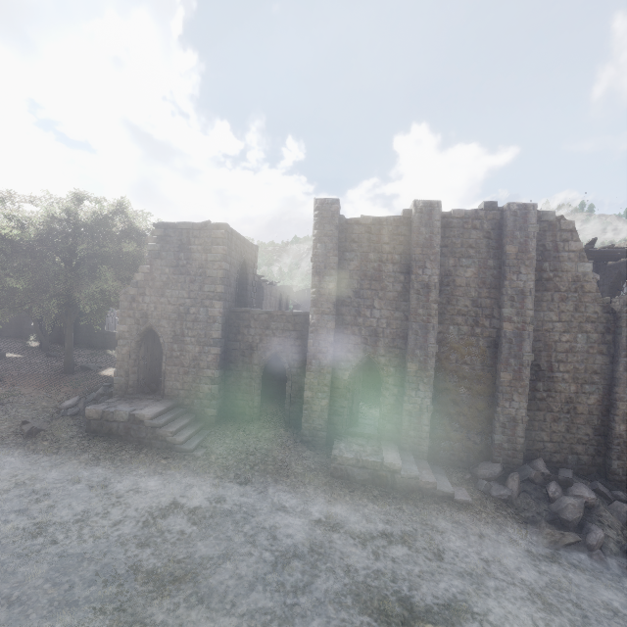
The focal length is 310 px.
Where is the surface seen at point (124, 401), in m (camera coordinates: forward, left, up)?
(16.67, 10.03, -4.66)

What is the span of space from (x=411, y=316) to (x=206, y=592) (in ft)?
42.0

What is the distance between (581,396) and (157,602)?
1827cm

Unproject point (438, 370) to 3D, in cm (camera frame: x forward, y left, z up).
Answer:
(1551, -618, -284)

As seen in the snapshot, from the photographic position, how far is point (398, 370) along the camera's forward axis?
1586 cm

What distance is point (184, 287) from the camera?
17109 millimetres

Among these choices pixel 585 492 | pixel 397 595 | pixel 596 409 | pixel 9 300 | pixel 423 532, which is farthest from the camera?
pixel 9 300

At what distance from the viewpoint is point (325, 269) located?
1606 cm

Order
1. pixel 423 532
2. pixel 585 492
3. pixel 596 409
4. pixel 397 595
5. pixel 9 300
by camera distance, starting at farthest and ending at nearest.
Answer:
pixel 9 300 → pixel 596 409 → pixel 585 492 → pixel 423 532 → pixel 397 595

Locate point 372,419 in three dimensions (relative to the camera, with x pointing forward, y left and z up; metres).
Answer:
(18.66, -3.53, -6.33)

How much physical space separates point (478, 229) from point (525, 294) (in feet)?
12.3

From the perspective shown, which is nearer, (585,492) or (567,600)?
(567,600)

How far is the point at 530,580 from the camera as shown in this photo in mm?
10227

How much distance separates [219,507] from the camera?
11.9 metres

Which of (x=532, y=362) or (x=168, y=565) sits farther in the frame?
(x=532, y=362)

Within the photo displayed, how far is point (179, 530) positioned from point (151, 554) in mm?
1081

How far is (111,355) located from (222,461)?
66.9 ft

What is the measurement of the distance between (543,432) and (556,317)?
5479 mm

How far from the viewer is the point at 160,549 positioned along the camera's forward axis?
32.7 ft

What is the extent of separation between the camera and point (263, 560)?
9969mm

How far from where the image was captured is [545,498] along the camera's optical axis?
13.3 meters

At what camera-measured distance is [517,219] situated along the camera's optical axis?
14.7 m
